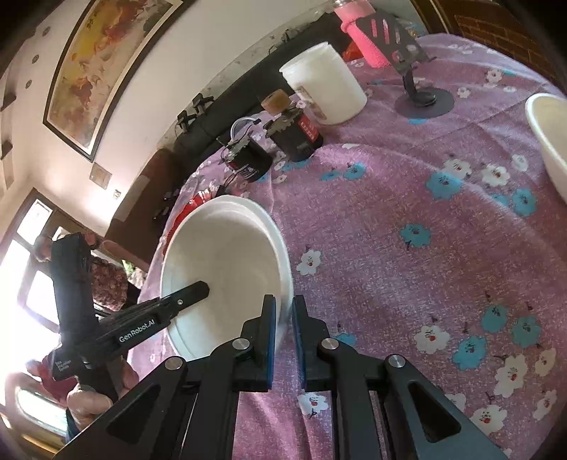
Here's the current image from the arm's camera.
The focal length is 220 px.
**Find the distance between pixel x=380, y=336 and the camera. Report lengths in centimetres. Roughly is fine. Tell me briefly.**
About 12 centimetres from the camera.

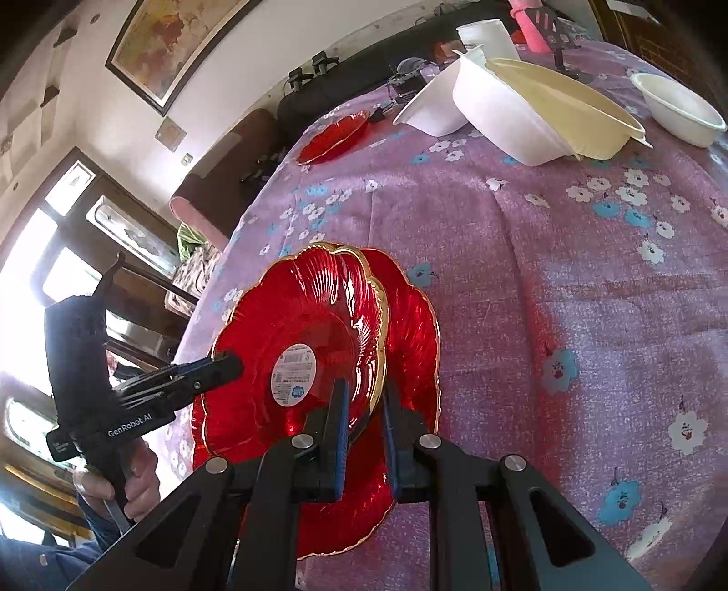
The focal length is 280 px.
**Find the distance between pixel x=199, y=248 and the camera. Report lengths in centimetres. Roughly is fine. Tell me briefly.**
About 229 centimetres from the camera.

